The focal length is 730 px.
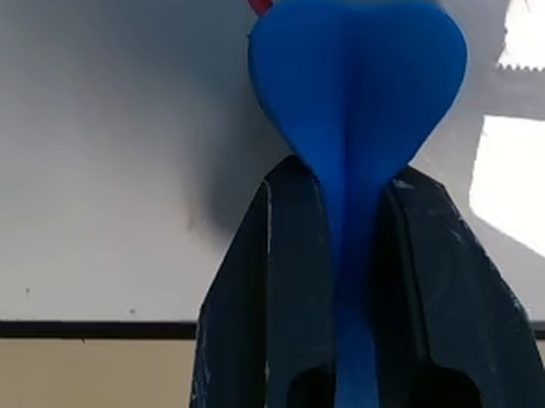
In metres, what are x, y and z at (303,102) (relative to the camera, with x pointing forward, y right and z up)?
(0.111, 0.005, 0.016)

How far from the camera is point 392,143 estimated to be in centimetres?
11.1

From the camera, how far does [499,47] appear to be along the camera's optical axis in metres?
0.126

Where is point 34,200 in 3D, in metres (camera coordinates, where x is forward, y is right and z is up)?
(0.147, -0.048, 0.001)

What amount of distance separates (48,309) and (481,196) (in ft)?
0.318

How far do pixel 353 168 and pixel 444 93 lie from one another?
1.8cm

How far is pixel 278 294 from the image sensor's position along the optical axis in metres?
0.088

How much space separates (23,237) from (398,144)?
84mm

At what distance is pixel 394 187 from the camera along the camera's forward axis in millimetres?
109

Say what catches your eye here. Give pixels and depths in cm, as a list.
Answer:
- eraser (357, 84): 11.1 cm

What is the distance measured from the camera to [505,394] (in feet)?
0.260

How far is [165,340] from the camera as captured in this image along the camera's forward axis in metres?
0.168

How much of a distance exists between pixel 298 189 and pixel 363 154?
0.013 meters

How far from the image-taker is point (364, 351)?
117 mm

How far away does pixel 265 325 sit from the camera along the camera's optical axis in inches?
3.37
